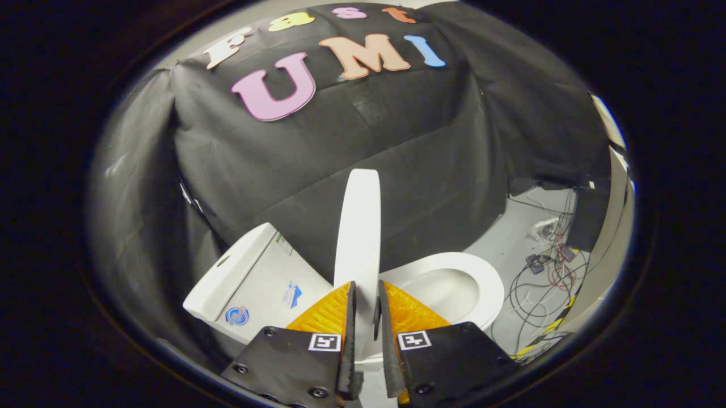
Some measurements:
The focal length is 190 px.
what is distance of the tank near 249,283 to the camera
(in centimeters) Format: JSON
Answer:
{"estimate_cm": 24.7}
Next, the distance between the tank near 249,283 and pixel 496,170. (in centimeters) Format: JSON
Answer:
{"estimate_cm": 118.0}
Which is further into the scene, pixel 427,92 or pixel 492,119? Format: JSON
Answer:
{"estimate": "pixel 492,119"}
